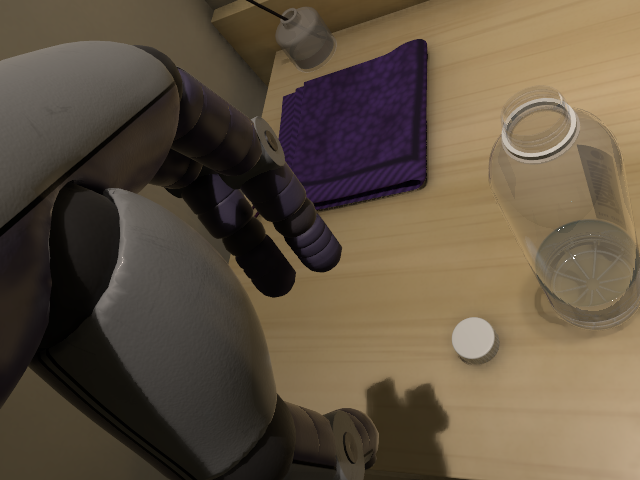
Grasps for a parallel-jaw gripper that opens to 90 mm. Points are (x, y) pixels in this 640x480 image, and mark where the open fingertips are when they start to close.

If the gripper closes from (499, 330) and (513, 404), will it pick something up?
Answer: No

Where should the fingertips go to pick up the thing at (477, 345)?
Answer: [[450, 367], [505, 318]]

